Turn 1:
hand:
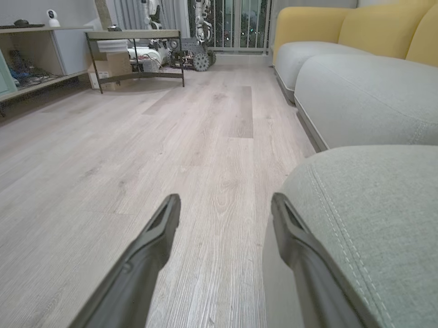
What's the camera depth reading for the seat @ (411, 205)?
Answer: approx. 0.213 m
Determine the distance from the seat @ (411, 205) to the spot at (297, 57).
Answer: approx. 1.571 m
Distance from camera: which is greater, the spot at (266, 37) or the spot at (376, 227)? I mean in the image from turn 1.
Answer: the spot at (266, 37)
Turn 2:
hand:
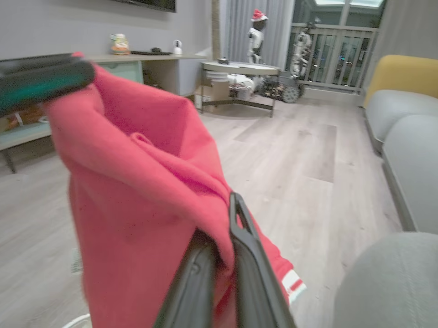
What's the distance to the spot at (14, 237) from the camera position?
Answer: approx. 0.813 m
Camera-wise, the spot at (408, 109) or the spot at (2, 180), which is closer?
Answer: the spot at (2, 180)
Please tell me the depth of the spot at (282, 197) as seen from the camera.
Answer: approx. 1.105 m
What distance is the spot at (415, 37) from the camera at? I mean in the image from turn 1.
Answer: approx. 1.264 m
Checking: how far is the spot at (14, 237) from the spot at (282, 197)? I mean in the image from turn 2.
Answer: approx. 1.089 m
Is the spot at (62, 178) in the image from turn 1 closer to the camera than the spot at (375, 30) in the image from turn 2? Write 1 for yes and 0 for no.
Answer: 1
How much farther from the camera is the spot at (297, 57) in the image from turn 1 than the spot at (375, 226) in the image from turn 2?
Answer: 0.593 m
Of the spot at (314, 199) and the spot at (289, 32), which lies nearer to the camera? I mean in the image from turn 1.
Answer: the spot at (314, 199)
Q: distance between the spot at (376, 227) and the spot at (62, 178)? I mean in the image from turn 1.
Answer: approx. 1.027 m
